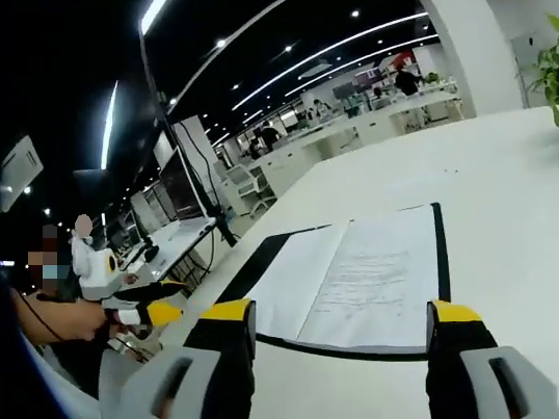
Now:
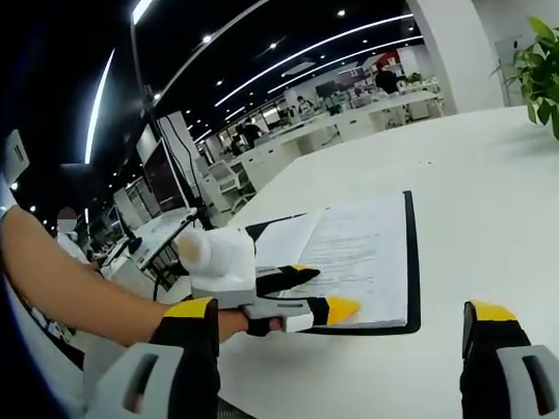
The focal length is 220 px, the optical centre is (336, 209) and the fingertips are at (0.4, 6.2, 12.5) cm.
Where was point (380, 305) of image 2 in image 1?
[410, 330]
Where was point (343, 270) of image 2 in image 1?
[371, 291]
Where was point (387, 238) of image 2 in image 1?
[416, 257]
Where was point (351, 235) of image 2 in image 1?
[379, 252]
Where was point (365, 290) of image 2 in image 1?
[394, 313]
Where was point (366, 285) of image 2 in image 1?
[395, 308]
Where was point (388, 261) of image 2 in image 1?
[418, 282]
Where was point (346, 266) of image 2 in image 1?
[374, 287]
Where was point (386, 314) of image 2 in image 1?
[417, 339]
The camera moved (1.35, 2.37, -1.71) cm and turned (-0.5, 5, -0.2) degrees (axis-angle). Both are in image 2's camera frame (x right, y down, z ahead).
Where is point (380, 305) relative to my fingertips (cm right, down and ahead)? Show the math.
In image 1: (410, 330)
Lens distortion: too large to triangulate
Estimated depth ~ 23.6 cm
Right of the camera ~ 5.1 cm
Down from the camera ~ 11.3 cm
From the fingertips = (right, down, depth) - fingertips = (5.1, 11.3, 23.6) - (0.4, 6.2, 12.5) = (4.7, 5.1, 11.1) cm
If I closed now, would that point be between the fingertips? no
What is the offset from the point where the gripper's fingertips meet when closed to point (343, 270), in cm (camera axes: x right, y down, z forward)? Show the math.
In image 1: (371, 291)
Lens distortion: too large to triangulate
Estimated depth ~ 31.7 cm
Right of the camera ~ 1.1 cm
Down from the camera ~ 9.1 cm
From the fingertips = (right, down, depth) - fingertips = (1.1, 9.1, 31.7) - (0.4, 6.2, 12.5) = (0.7, 2.9, 19.2) cm
If I closed now, would that point be between the fingertips? no
